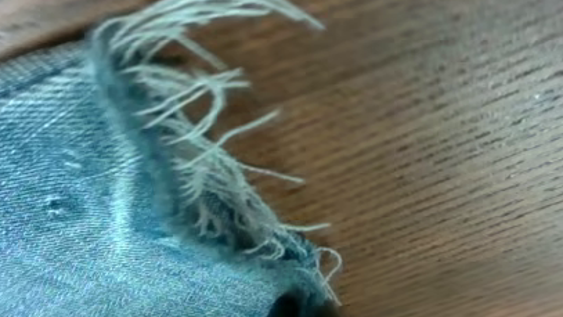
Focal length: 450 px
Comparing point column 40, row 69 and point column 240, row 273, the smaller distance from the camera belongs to point column 40, row 69.
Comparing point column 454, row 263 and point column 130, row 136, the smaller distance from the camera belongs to point column 130, row 136.
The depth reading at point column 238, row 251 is 8.4 cm.
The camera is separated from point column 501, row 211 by 8.6 cm.
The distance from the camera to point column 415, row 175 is 7.9 cm.
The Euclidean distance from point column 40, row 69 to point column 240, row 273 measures 4.9 cm.
